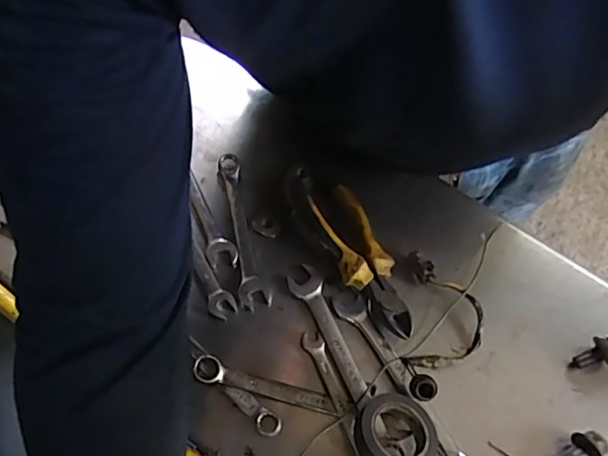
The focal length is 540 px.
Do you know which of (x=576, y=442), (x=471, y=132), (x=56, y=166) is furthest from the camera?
(x=576, y=442)

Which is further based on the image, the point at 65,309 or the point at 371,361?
the point at 371,361

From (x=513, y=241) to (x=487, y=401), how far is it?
0.474 ft

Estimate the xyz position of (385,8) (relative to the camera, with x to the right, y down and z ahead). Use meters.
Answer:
(0.036, -0.099, 0.257)

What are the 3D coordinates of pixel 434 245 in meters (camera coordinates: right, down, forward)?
(0.114, 0.016, 0.485)

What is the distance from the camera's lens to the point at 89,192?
0.765 ft

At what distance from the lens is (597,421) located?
0.42m

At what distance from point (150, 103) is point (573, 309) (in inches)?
15.18

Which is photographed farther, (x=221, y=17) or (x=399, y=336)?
(x=399, y=336)

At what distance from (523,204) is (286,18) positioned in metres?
0.53

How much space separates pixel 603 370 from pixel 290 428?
0.25 meters

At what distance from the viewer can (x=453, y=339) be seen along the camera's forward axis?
440 millimetres

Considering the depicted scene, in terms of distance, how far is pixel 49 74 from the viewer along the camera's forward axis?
8.03 inches

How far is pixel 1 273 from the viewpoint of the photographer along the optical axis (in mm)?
429

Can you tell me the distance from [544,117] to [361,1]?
176 millimetres

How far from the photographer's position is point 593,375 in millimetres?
436

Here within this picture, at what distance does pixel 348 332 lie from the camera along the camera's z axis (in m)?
0.43

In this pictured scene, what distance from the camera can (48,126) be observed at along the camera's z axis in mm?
215

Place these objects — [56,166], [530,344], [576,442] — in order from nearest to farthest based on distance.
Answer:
[56,166] → [576,442] → [530,344]

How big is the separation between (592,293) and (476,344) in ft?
0.38

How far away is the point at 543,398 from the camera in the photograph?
42.6 cm

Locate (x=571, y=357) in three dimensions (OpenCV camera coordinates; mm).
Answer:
(212, 104, 441)
